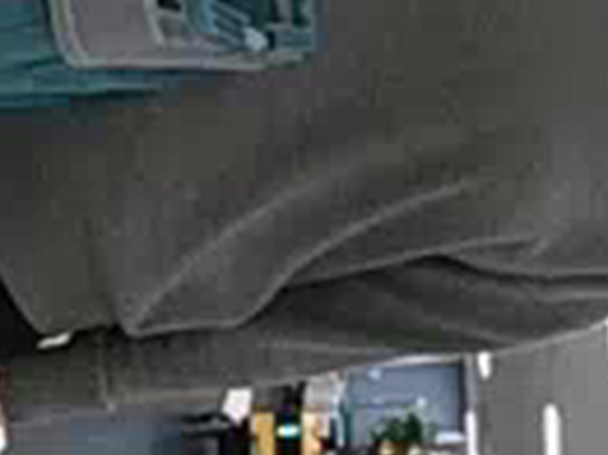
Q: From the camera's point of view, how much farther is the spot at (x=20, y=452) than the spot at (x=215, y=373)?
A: approximately 2.185 metres
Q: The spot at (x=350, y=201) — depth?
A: approximately 0.706 metres
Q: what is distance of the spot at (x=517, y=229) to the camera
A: approximately 0.714 metres
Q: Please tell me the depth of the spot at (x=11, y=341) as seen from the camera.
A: approximately 0.758 metres
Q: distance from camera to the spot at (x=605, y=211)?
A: approximately 0.725 metres
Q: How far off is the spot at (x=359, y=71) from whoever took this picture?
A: approximately 0.694 metres
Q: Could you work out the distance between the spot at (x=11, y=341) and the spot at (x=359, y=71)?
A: approximately 0.332 metres
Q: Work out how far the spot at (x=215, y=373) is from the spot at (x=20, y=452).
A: approximately 2.395 metres
